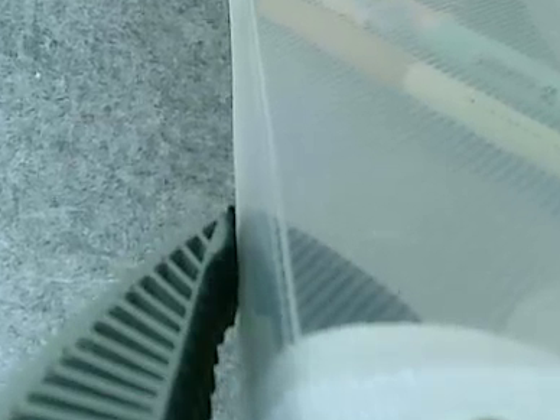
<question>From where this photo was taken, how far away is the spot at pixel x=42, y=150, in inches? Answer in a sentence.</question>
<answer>From the viewpoint of this photo, the spot at pixel x=42, y=150 is 10.3 in away.</answer>
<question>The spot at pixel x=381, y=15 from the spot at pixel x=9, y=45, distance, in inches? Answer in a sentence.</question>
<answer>In the real scene, the spot at pixel x=381, y=15 and the spot at pixel x=9, y=45 are separated by 5.9 in, point to point.</answer>
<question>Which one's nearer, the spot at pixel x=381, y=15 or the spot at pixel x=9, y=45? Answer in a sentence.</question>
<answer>Comparing the spot at pixel x=381, y=15 and the spot at pixel x=9, y=45, the smaller distance from the camera belongs to the spot at pixel x=381, y=15.</answer>
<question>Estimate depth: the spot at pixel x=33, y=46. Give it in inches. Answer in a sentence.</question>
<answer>The distance between the lens and the spot at pixel x=33, y=46 is 10.0 in.</answer>
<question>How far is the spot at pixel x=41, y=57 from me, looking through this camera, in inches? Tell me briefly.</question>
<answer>The spot at pixel x=41, y=57 sits 10.1 in from the camera.</answer>
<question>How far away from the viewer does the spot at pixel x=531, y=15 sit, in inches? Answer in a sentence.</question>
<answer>The range from the camera to the spot at pixel x=531, y=15 is 7.6 in.</answer>
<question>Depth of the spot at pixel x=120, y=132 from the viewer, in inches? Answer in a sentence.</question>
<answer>The camera depth at the spot at pixel x=120, y=132 is 10.3 in.</answer>
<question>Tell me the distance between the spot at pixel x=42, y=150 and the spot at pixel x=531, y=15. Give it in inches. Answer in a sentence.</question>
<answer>distance from the spot at pixel x=42, y=150 to the spot at pixel x=531, y=15 is roughly 7.4 in</answer>
